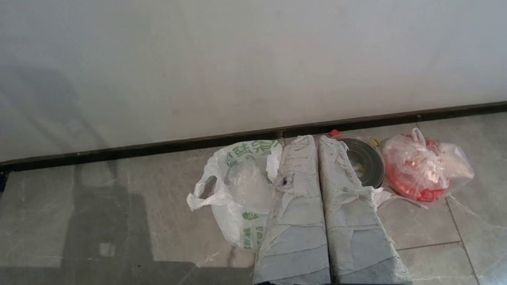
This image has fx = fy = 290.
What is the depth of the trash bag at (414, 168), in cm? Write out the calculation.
Actual size ≈ 19.5 cm
Edges: (388, 182), (458, 147)
Size in the image = √((458 − 388)² + (182 − 147)²) = 78 px
Distance = focal length × actual size ÷ size in the image = 290 × 19.5 ÷ 78 = 72.5 cm
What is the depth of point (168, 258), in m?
0.723
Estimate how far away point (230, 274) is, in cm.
70.1
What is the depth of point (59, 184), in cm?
82.1
